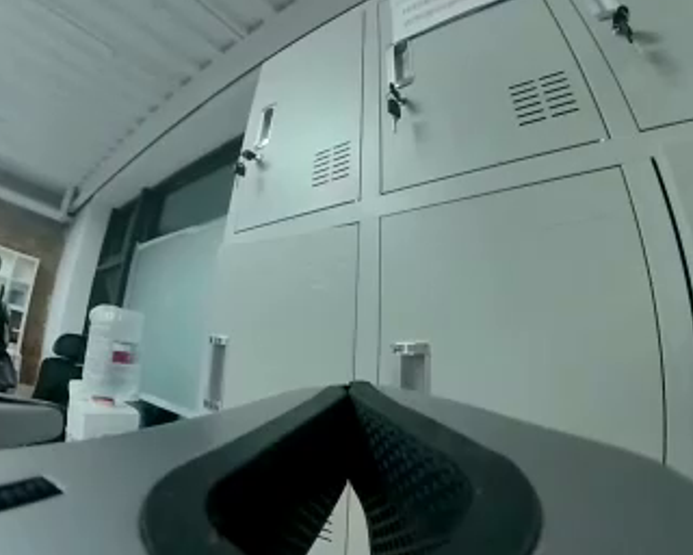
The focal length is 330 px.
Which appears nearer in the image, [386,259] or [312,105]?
[386,259]

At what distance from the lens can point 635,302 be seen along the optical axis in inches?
8.67

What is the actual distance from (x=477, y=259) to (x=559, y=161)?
127 mm

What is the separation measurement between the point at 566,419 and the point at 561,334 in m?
0.070

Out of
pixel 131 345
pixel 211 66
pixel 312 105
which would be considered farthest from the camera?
pixel 211 66

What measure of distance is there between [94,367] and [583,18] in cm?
198.7

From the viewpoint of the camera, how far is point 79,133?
2.351 m

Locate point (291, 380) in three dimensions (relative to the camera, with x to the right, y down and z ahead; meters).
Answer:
(-0.068, 0.129, 0.406)

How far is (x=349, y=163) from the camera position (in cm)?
43.1

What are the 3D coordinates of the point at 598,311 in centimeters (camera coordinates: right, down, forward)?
(20.9, 3.4, 23.7)

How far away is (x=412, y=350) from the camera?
1.076 feet

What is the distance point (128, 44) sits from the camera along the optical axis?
1515mm

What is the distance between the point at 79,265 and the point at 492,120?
4.119 m

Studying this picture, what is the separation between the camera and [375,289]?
1.207 ft

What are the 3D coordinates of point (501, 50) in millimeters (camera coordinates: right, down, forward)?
(197, -277, 327)

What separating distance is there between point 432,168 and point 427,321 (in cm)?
17.4

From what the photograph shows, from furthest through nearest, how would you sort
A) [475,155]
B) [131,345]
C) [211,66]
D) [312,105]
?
[211,66], [131,345], [312,105], [475,155]

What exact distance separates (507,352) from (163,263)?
2.608m

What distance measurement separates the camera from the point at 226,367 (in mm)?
475

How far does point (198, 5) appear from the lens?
131.9 centimetres

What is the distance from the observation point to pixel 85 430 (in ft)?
3.927

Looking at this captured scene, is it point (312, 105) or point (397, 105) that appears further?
point (312, 105)

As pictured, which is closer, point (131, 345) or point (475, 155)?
point (475, 155)
